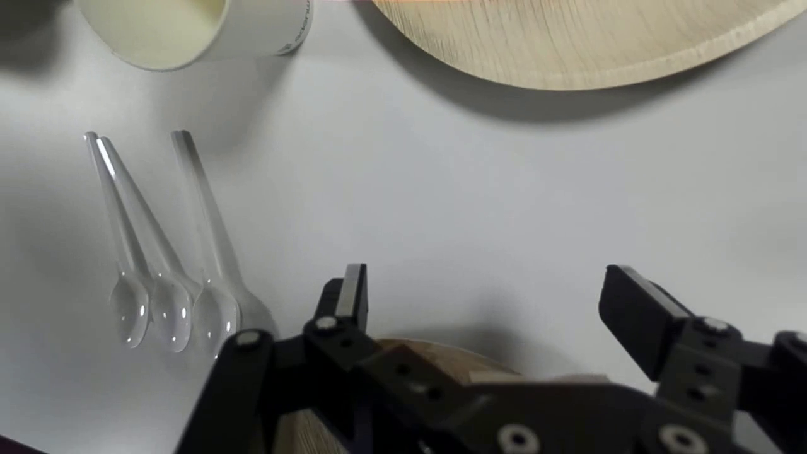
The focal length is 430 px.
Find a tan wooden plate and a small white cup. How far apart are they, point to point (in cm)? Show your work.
Tan wooden plate: pixel (545, 45), depth ≈ 20.5 cm
Small white cup: pixel (164, 33), depth ≈ 20.7 cm
Difference across the image ≈ 18.2 cm
Depth difference = 20.7 − 20.5 = 0.2 cm
Straight-line distance = √(difference across the image² + depth difference²) = √(18.2² + 0.2²) = 18.2 cm
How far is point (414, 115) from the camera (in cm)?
24.5
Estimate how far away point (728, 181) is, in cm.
21.4
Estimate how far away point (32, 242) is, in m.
0.36
